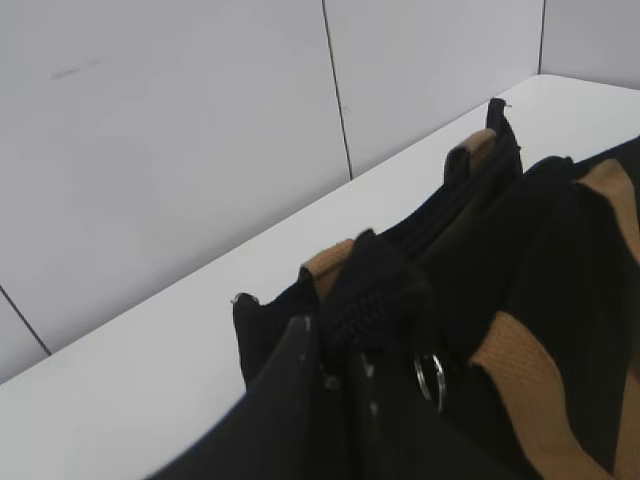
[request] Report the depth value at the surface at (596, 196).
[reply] The surface at (596, 196) sits about 0.217 m away.
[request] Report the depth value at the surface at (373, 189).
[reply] The surface at (373, 189) sits about 0.583 m away.
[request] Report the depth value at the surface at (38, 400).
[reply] The surface at (38, 400) sits about 0.406 m away.
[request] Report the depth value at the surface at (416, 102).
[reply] The surface at (416, 102) sits about 0.636 m away.
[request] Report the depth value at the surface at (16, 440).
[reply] The surface at (16, 440) sits about 0.378 m away.
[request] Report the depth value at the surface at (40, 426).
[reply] The surface at (40, 426) sits about 0.384 m away.
